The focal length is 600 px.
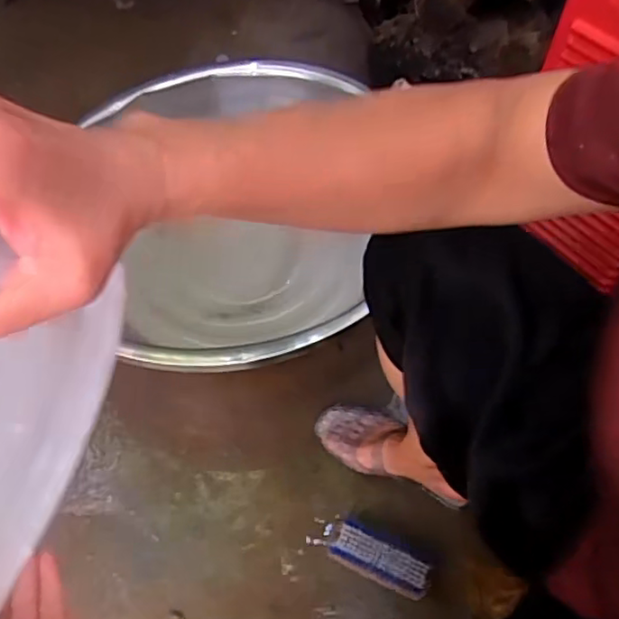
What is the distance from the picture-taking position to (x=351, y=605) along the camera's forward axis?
73.0cm

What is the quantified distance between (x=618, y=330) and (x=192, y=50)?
1.533 metres

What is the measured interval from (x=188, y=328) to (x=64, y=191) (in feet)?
2.387

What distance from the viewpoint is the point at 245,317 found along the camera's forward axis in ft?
3.139

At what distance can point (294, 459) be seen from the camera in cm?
94.9

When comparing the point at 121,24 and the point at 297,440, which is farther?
the point at 121,24

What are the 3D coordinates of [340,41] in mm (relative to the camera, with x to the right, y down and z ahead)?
(71, -615, 1383)

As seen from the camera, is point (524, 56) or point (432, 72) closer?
point (524, 56)

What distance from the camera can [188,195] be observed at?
269 mm

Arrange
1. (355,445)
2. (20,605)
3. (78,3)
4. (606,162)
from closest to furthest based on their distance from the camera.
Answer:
(606,162)
(20,605)
(355,445)
(78,3)

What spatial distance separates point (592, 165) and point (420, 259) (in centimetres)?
14.6

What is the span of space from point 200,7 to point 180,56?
0.191 metres

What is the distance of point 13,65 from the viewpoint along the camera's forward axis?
5.143 ft

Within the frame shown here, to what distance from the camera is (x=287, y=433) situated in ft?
3.133

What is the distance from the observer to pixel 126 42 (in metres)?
1.559

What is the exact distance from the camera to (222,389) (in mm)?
952

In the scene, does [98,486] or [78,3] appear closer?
[98,486]

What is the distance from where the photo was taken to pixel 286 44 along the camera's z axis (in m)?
1.383

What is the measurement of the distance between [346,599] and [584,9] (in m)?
0.684

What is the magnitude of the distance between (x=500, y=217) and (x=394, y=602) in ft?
1.803

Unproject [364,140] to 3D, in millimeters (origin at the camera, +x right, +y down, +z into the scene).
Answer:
(28, -87, 309)

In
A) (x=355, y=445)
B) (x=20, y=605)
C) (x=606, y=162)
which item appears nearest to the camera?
(x=606, y=162)

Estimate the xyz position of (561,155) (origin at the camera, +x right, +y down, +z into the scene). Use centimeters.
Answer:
(12.8, -7.8, 30.6)
